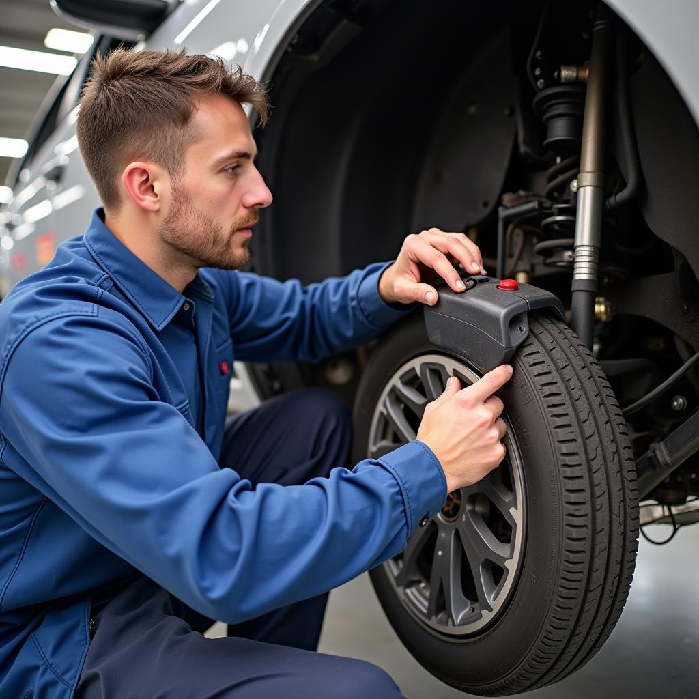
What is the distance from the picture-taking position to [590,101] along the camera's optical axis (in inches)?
40.4

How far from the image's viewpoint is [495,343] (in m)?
0.99

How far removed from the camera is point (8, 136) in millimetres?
12094

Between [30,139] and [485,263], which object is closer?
[485,263]

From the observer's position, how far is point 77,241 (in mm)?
1158

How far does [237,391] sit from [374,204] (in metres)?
0.59

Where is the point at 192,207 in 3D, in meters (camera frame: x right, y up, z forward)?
(-0.25, 0.23, 1.11)

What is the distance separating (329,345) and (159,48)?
863 millimetres

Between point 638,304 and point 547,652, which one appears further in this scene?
point 638,304

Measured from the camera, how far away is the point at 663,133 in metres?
0.97

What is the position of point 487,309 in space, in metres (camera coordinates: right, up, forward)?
(0.20, 0.06, 1.00)

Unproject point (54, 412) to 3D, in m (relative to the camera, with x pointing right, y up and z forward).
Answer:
(-0.35, -0.08, 0.84)

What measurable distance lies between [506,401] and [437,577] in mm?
345

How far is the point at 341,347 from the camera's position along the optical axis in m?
1.49

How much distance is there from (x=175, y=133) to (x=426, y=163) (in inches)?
27.8

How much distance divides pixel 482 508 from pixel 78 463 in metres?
0.61

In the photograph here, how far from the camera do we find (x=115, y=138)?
1139 mm

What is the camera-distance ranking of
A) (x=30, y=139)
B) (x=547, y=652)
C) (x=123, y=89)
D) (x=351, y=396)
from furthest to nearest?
(x=30, y=139) → (x=351, y=396) → (x=123, y=89) → (x=547, y=652)

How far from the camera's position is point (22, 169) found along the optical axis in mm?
3271

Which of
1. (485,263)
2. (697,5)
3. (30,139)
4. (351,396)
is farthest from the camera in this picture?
(30,139)

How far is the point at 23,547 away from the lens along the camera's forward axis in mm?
979

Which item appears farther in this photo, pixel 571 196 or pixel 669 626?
pixel 669 626

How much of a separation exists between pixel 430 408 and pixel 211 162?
518mm
